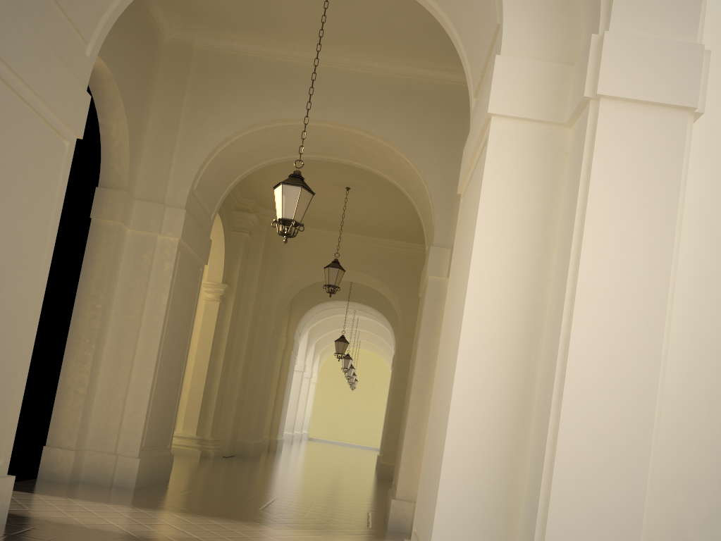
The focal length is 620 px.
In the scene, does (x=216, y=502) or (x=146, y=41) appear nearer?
(x=216, y=502)

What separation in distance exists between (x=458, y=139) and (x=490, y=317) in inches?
223

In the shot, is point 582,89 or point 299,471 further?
point 299,471

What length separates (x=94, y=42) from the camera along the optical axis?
6114 mm

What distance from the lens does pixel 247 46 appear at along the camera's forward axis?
380 inches

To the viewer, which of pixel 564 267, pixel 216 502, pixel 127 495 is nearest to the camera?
pixel 564 267

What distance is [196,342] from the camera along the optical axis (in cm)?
1540

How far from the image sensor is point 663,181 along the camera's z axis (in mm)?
3909

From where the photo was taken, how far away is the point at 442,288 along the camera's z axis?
8.77 metres

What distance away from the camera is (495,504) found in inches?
150

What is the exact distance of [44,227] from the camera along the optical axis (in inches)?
219

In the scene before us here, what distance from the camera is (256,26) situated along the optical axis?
30.4 feet

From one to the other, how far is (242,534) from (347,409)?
37.1m

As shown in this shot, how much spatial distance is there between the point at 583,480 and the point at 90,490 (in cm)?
639

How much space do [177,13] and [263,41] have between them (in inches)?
47.6

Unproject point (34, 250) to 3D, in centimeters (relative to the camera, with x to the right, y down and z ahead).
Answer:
(-282, -17, 544)

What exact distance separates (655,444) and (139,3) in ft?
27.0

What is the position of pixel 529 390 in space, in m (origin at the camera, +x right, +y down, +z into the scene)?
(1.11, 0.79, 3.99)

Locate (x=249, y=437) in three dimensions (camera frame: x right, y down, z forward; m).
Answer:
(-3.07, 4.57, 16.50)

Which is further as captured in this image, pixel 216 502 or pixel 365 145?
pixel 365 145

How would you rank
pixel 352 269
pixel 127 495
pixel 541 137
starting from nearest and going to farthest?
pixel 541 137
pixel 127 495
pixel 352 269

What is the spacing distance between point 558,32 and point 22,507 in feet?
20.9

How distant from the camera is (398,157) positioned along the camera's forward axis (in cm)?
959
